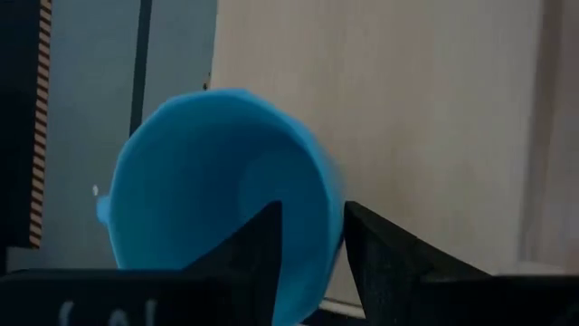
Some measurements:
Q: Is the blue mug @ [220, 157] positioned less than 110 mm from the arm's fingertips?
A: yes
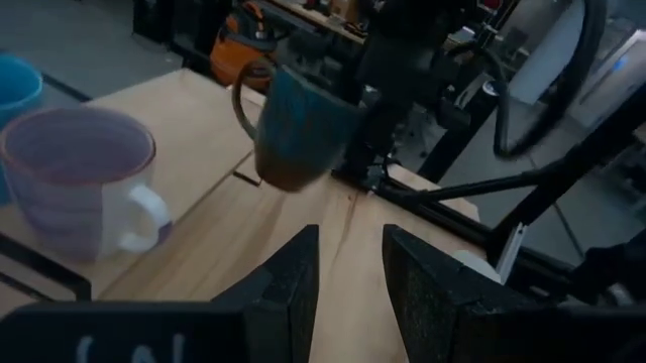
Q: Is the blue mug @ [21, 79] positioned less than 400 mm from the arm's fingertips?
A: yes
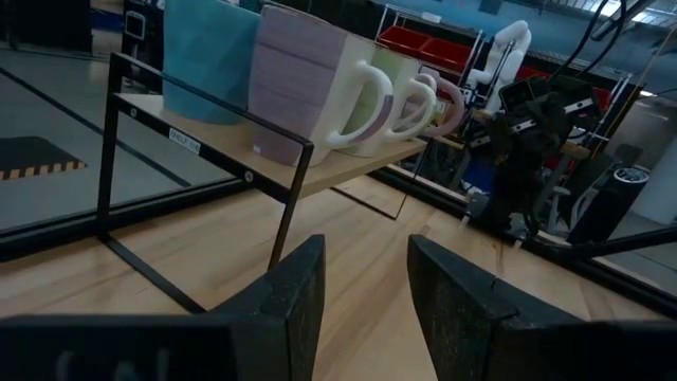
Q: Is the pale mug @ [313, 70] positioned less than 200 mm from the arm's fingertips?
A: yes
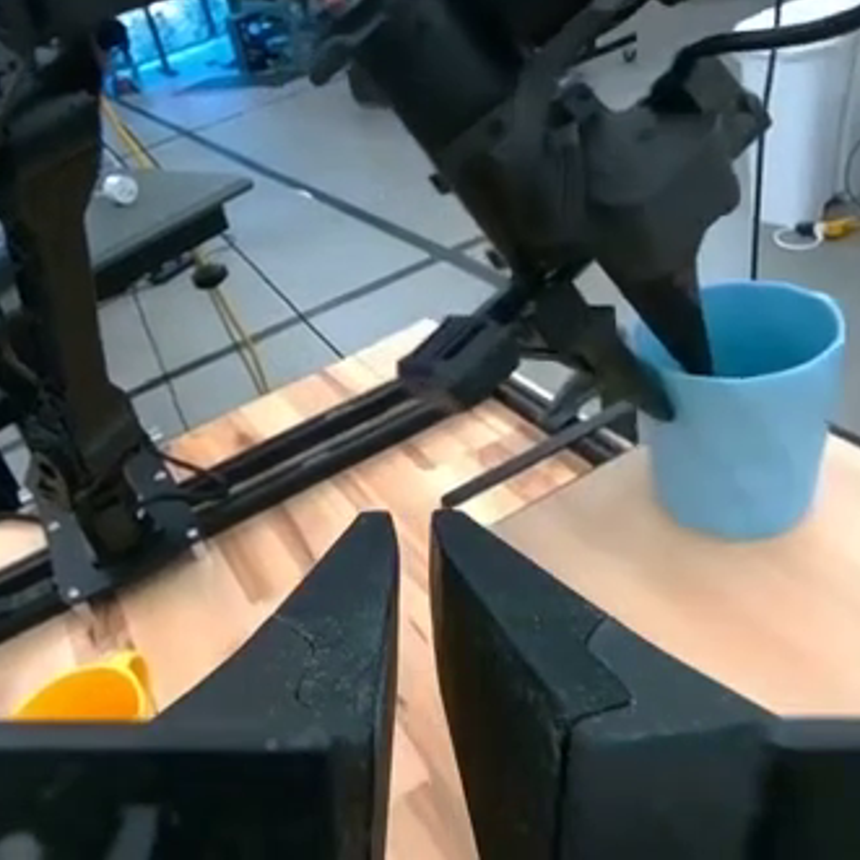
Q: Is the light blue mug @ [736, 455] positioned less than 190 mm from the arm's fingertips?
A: no
